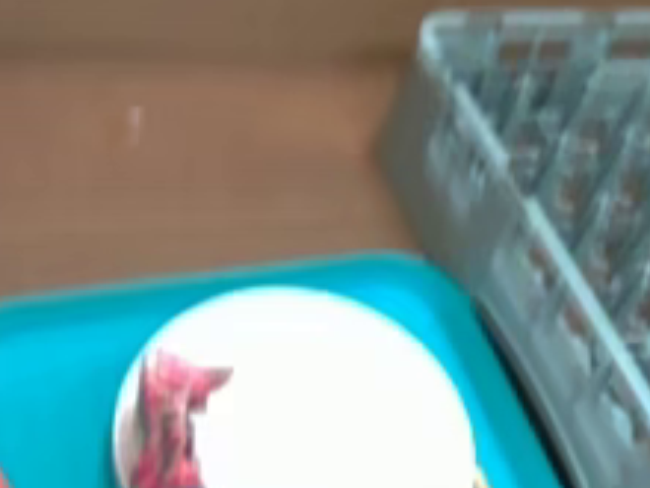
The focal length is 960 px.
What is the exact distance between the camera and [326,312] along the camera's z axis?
547 millimetres

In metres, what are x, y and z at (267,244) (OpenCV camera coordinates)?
(-0.034, 0.001, 0.608)

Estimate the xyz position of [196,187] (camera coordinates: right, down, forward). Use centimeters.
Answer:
(-7.9, -3.5, 62.7)

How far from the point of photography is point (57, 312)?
53.0 centimetres

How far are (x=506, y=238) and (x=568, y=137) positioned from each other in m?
0.173

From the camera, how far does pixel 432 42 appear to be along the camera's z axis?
608 mm

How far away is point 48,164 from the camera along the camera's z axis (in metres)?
0.613

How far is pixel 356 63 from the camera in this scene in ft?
2.456

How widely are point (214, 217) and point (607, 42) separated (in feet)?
1.012

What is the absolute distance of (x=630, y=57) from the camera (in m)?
0.710

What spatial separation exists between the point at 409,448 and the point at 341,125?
27.5 centimetres

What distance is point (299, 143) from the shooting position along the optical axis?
67.7 cm

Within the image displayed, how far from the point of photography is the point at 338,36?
2.389 ft

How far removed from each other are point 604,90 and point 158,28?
325mm

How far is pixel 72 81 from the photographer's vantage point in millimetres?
666

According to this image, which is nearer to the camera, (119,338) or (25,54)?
(119,338)

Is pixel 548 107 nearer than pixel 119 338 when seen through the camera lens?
No

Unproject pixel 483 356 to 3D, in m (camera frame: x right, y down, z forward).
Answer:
(0.095, 0.067, 0.564)

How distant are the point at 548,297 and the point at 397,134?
0.181 meters

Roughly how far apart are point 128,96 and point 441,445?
325 millimetres
